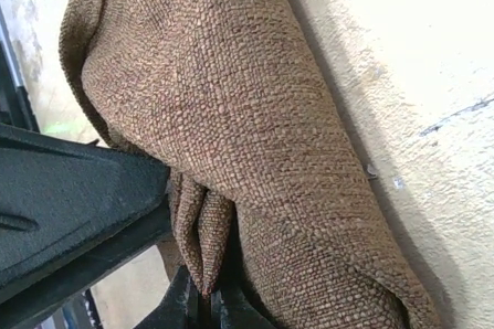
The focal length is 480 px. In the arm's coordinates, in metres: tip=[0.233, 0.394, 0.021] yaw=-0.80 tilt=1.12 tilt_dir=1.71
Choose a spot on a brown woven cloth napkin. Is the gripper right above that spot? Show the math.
Brown woven cloth napkin: at (190, 67)
Going straight down, the gripper lands at: (206, 274)
Error right in the image ≈ 0.027 m (measured parallel to the ground, though from here the point appears left of the landing spot)
Error up in the image ≈ 0.061 m
Image right, in the arm's axes = (cos(yaw), sin(yaw)) = (cos(-0.80), sin(-0.80)) = (0.697, -0.717)
Image up, in the arm's axes = (-sin(yaw), cos(yaw)) = (0.717, 0.697)
Move = error right × image right + error up × image up = 0.027 × (0.697, -0.717) + 0.061 × (0.717, 0.697) = (0.063, 0.023) m
New position = tip + move = (0.233, 0.394) + (0.063, 0.023) = (0.296, 0.417) m
Length of the move = √(0.063² + 0.023²) = 0.067 m
Lined up (within 0.02 m)? 0.067 ≥ 0.02, so no
